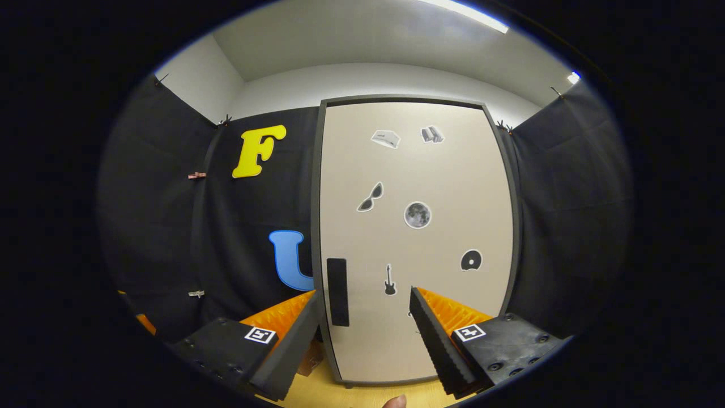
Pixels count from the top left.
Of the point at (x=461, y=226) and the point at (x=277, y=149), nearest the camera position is the point at (x=461, y=226).
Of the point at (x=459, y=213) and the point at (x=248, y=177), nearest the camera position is the point at (x=459, y=213).
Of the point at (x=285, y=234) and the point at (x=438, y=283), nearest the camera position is the point at (x=438, y=283).
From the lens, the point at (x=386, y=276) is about 28.4 centimeters away.
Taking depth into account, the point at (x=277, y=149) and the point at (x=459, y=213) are 85.5 centimeters apart.
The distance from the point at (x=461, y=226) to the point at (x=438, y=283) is 11.9 centimeters.
